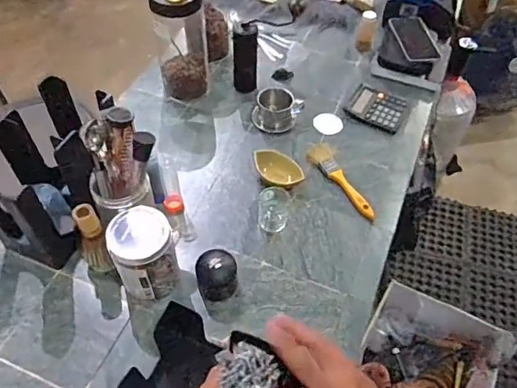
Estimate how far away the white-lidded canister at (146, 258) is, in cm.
72.8
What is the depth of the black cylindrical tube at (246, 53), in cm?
103.5
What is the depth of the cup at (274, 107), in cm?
99.7
